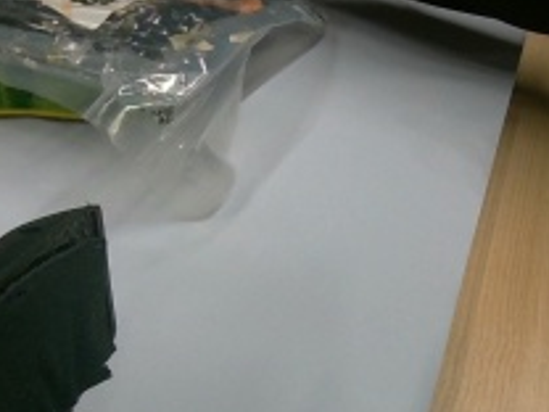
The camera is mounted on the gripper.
Estimate how far from the lens point (133, 312) is.
A) 17.2 centimeters
B) 30.7 centimeters
A
How much is the distance from point (236, 38) to point (402, 67)?
A) 2.9 centimeters
B) 1.6 centimeters
C) 10.0 centimeters
D) 5.4 centimeters
C
How far from the camera would you say point (109, 228) is?
A) 12.9 centimeters
B) 19.7 centimeters
B
Depth reading at point (402, 67)?
A) 56.1 centimeters
B) 31.0 centimeters
C) 17.2 centimeters
D) 101.4 centimeters
B
